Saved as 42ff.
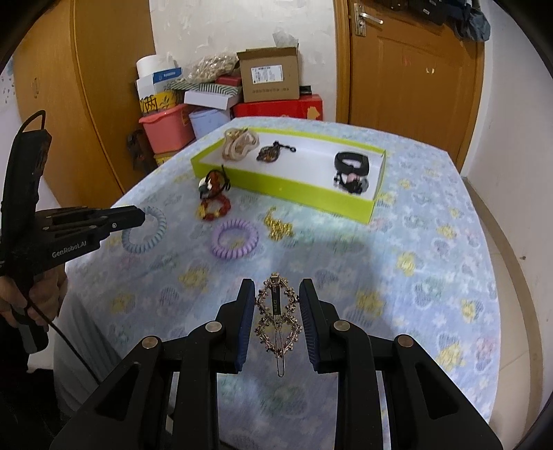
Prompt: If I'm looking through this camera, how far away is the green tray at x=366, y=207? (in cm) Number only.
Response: 21.1

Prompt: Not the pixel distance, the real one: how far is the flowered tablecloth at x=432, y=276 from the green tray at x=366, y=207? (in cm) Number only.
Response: 10.4

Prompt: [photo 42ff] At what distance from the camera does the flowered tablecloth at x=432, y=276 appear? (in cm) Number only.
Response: 16.9

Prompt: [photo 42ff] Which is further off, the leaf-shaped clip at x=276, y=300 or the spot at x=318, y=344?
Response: leaf-shaped clip at x=276, y=300

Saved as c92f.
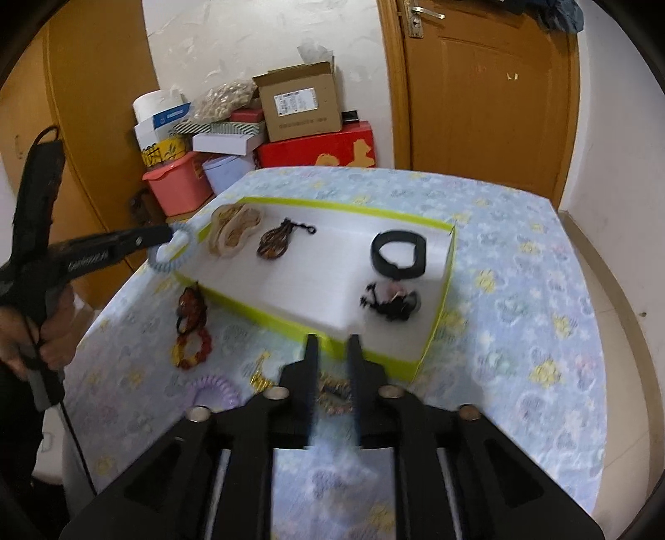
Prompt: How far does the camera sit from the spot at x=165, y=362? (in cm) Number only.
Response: 19.8

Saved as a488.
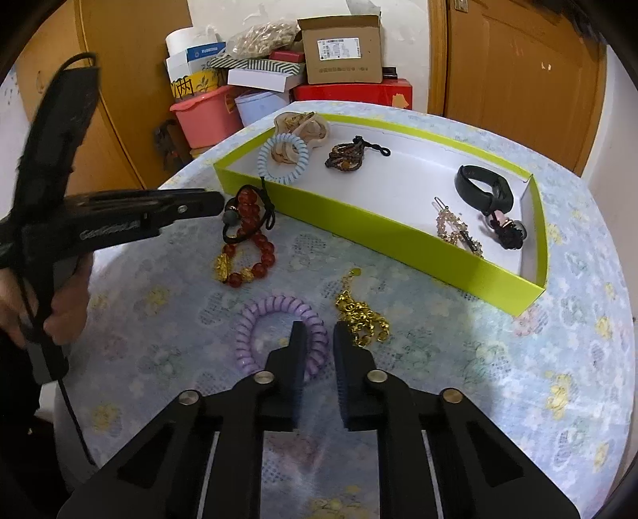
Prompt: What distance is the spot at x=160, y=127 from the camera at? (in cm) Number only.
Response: 62.9

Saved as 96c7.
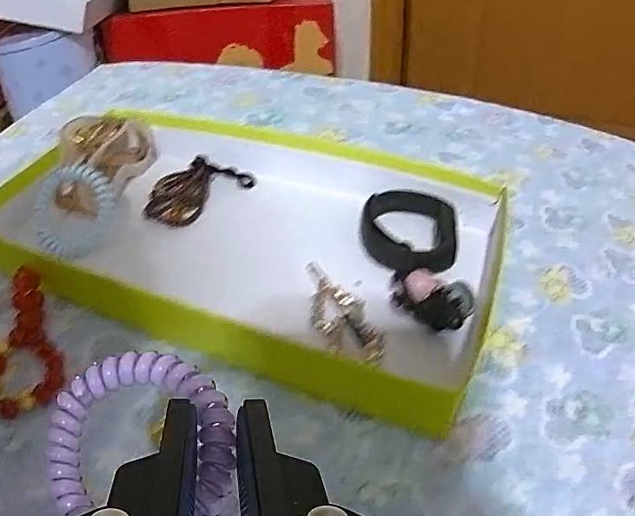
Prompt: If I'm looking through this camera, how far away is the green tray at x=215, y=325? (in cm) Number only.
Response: 21.4

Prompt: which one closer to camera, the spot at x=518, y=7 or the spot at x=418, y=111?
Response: spot at x=418, y=111

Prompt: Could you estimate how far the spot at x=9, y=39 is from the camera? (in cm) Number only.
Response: 73.3

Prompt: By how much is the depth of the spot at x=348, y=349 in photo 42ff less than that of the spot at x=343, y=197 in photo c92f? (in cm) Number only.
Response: 28.9

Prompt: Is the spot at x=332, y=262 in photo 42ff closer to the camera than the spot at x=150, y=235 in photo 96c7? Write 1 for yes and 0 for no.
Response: 1

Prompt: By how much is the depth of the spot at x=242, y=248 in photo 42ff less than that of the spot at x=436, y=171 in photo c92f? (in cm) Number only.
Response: 70.1

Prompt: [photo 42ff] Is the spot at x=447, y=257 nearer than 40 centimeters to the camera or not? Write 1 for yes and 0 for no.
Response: 1

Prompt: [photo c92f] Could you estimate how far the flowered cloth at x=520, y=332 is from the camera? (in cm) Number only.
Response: 16.7

